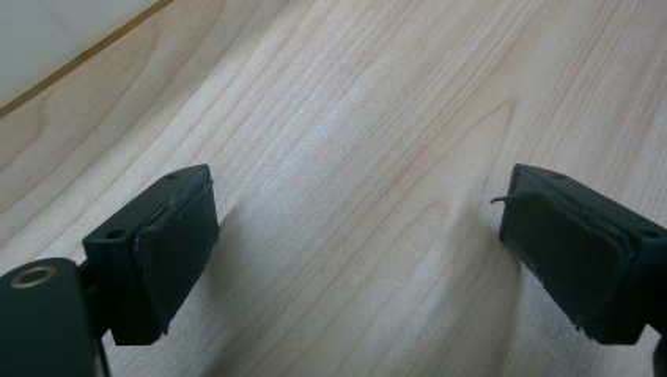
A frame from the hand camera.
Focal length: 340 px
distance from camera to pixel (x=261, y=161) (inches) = 4
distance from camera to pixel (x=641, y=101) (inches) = 5
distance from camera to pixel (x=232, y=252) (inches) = 4
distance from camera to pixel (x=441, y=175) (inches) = 4
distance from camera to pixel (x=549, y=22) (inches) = 5
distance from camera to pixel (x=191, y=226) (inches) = 3
